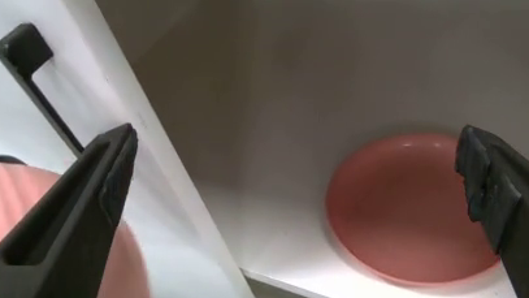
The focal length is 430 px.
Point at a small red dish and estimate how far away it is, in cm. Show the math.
Pixel: (403, 227)
Edge pixels: (378, 141), (429, 283)
Size in the image = sqrt((429 - 378)^2 + (283 - 141)^2) = 151 px
Real size: about 13.7 cm
Distance = focal length * real size / size in the image = 430 * 13.7 / 151 = 39.0 cm
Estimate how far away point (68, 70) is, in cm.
20.5
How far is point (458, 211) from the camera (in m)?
0.359
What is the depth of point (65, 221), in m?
0.083
